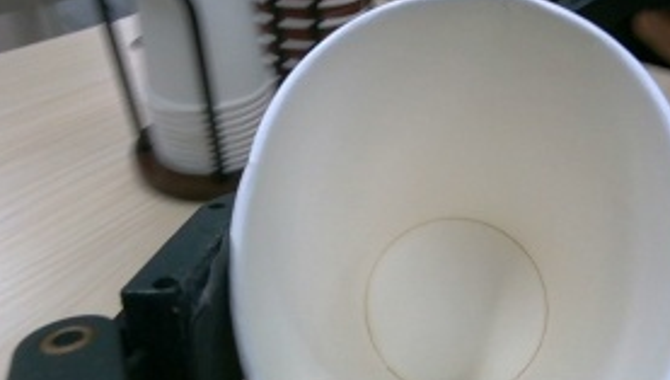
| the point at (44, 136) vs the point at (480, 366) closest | The point at (480, 366). |
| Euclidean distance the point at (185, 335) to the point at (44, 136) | 371 mm. |
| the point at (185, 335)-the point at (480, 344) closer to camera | The point at (185, 335). |
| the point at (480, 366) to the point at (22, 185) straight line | 321 mm. |
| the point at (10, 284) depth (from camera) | 275 mm. |
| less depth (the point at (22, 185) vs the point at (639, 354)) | The point at (639, 354). |
